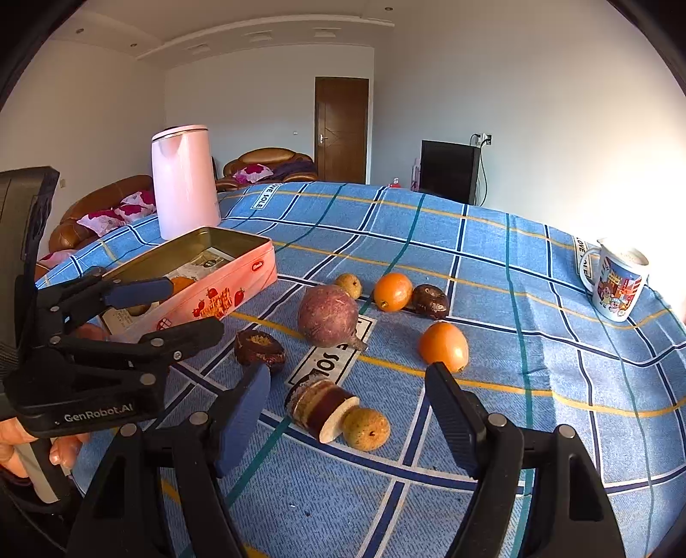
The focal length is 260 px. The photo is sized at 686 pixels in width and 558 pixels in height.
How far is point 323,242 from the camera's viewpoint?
0.387m

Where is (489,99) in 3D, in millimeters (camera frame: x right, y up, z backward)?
(935, 1274, -1166)

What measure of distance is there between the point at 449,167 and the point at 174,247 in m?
1.770

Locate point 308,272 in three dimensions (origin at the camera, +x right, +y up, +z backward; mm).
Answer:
(-43, 27, -305)

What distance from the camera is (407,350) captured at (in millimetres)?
206

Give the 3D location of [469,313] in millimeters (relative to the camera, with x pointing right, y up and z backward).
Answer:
(125, -18, -246)

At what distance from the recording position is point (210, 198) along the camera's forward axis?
442mm

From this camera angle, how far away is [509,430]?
0.203 ft

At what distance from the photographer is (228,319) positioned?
233 millimetres

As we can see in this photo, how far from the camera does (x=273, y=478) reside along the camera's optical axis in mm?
115

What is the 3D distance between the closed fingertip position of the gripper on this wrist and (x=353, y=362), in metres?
0.067

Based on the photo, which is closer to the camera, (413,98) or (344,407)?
(344,407)

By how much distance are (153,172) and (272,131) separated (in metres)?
4.025

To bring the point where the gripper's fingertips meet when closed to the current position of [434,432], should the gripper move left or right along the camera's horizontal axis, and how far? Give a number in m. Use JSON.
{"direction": "right", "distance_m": 0.054}

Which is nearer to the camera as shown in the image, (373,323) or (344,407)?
(344,407)

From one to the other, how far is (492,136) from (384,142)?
93.76 inches

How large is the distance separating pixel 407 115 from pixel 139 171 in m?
3.733

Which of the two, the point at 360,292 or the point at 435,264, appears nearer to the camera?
the point at 360,292

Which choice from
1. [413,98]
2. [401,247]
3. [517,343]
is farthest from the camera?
[413,98]

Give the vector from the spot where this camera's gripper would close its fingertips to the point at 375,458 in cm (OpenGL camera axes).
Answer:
(1.6, -5.6, 0.0)

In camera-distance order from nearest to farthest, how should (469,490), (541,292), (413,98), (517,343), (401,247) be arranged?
(469,490)
(517,343)
(541,292)
(401,247)
(413,98)

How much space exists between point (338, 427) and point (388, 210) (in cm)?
36.9

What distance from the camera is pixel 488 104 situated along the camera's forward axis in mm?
1198

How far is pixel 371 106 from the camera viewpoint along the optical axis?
359.3cm

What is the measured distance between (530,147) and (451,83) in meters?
1.067

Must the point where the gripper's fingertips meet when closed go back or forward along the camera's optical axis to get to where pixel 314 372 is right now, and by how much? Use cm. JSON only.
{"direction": "forward", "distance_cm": 5.6}

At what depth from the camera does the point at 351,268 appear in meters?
0.318
